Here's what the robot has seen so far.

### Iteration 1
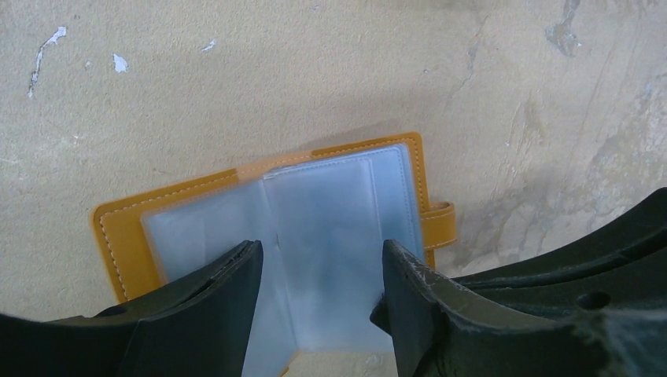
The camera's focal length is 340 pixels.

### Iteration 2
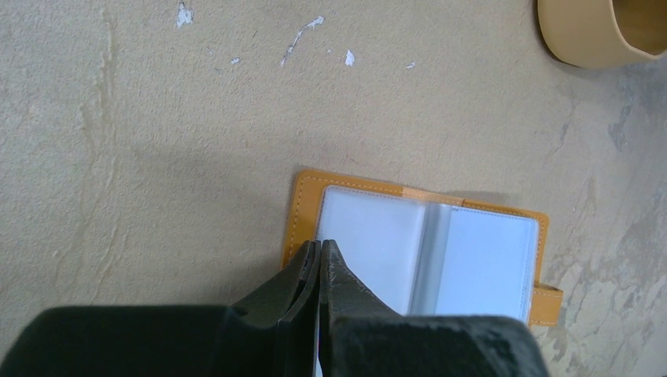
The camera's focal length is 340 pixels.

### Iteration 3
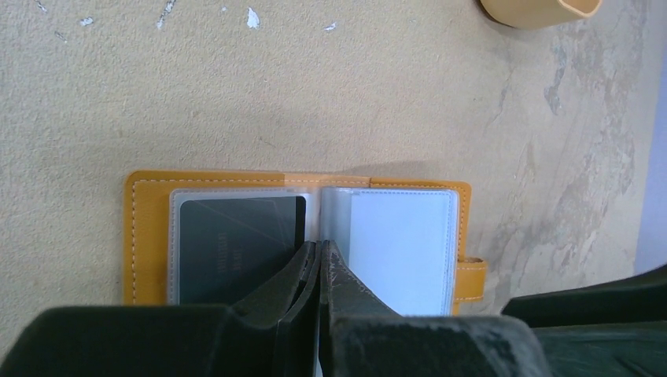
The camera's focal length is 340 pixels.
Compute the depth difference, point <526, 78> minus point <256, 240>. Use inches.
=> 4.9 in
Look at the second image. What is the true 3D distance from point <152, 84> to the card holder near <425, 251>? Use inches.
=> 5.7 in
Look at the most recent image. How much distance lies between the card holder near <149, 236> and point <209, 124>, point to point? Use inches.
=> 1.7 in
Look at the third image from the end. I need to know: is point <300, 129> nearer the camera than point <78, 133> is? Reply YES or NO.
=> NO
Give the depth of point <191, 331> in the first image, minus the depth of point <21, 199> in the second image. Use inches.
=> -1.2 in
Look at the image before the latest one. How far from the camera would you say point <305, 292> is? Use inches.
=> 3.4 in
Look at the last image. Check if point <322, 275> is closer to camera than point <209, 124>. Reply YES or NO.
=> YES
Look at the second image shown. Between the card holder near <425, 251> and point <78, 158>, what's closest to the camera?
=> Point <78, 158>
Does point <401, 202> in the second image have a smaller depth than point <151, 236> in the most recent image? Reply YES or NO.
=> NO
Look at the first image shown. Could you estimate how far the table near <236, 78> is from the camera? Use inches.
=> 6.1 in
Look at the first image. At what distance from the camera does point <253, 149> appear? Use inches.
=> 6.4 in
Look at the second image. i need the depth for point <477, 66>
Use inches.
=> 7.8 in
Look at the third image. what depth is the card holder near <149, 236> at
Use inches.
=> 4.4 in
